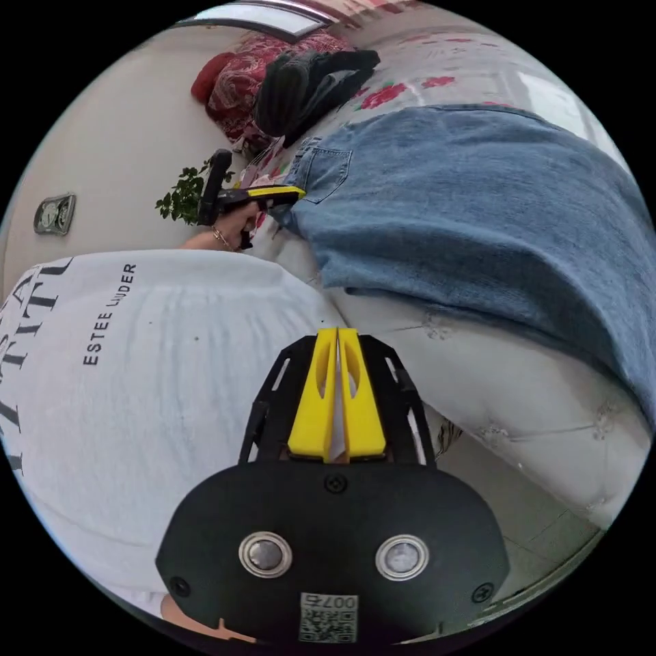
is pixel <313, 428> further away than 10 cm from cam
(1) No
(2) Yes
(1)
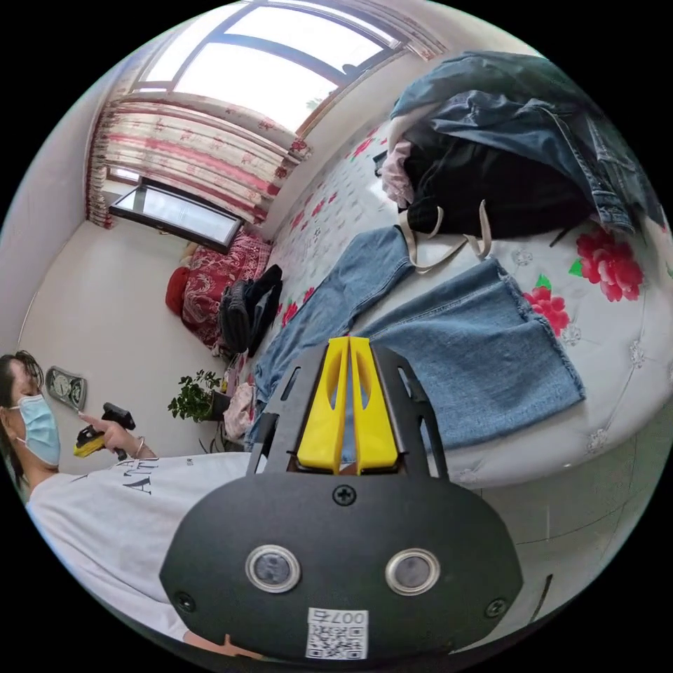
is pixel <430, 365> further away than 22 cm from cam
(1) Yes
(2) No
(1)
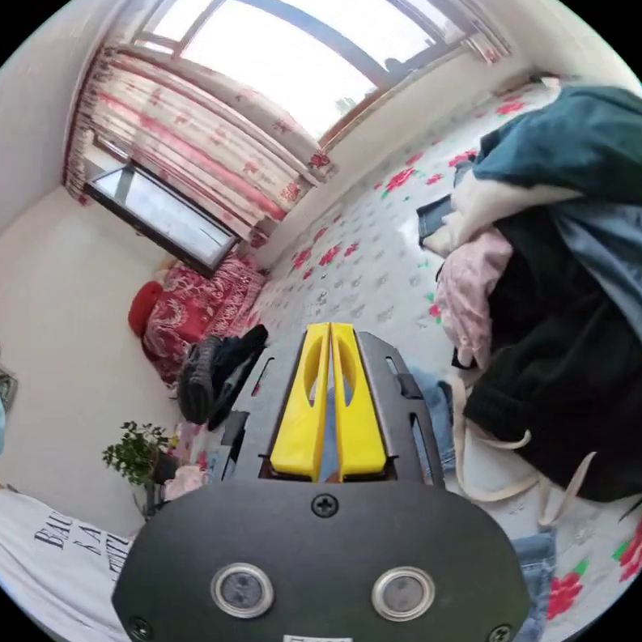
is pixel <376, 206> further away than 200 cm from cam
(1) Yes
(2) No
(2)
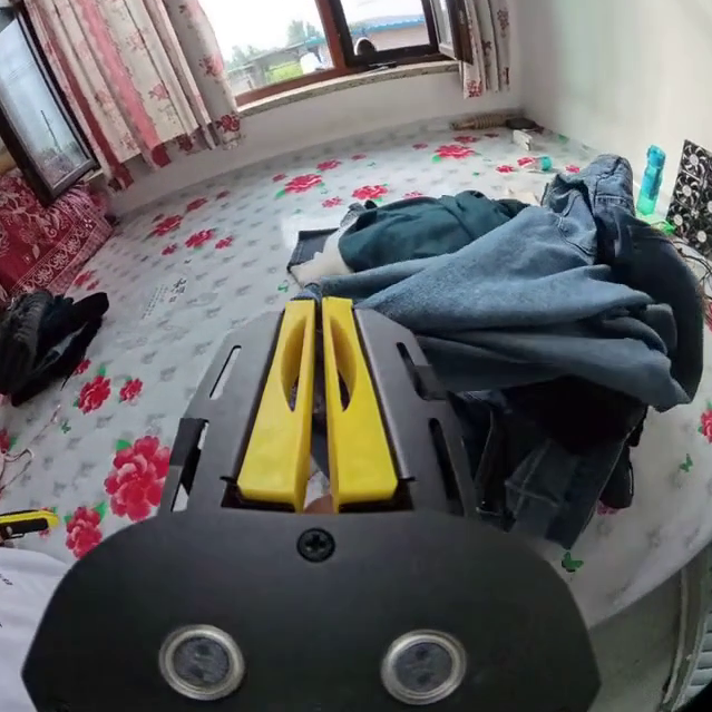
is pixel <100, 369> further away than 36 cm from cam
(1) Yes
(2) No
(1)
